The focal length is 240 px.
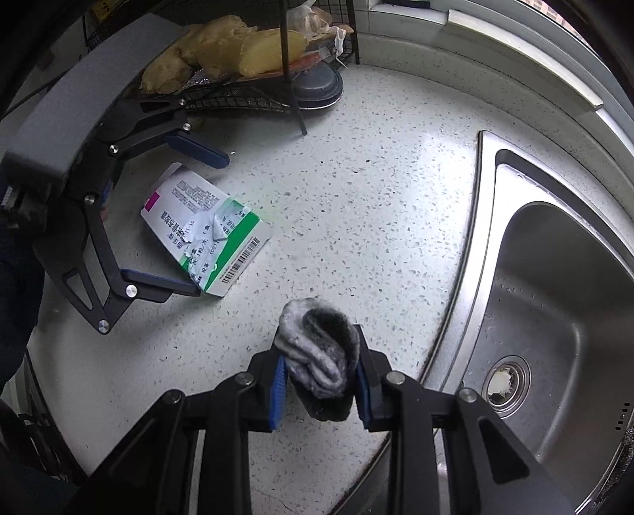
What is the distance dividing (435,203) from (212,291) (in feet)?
0.668

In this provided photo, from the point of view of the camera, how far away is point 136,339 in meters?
0.182

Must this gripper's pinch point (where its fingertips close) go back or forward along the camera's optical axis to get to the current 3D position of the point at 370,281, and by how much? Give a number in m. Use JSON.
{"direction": "forward", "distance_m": 0.049}

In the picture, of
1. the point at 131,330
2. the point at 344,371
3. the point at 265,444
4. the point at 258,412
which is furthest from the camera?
the point at 131,330

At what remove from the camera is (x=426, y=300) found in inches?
6.67

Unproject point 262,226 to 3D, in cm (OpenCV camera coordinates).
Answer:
(-4.5, -2.8, 17.9)

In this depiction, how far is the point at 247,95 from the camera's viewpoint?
200mm

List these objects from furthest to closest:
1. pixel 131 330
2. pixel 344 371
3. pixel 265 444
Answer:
pixel 131 330, pixel 265 444, pixel 344 371

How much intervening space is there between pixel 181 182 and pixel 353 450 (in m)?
0.268

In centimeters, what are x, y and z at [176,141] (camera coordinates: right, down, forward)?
(-12.6, -10.6, 15.8)

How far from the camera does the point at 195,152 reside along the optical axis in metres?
0.176

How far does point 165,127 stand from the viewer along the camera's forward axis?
0.144m

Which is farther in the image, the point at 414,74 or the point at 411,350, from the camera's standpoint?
the point at 414,74

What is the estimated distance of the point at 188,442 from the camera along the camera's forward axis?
0.178 ft

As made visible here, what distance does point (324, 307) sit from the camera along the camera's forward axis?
113mm

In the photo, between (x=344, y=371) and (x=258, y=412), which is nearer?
(x=258, y=412)

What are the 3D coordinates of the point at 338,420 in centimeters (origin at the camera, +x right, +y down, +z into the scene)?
(0.9, 8.3, 10.3)

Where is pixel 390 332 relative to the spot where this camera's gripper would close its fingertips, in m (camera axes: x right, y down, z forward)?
(0.052, 0.017, 0.037)

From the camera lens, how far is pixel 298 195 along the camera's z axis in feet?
0.672

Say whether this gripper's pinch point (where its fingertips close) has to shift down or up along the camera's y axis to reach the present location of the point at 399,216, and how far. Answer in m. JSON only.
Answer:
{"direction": "up", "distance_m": 0.075}

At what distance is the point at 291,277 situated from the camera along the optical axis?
0.186m

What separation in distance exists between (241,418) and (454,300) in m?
0.166

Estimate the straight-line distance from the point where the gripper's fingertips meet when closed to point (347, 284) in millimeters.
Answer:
57

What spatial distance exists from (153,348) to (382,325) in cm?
21.6

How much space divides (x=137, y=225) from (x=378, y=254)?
26.6 centimetres
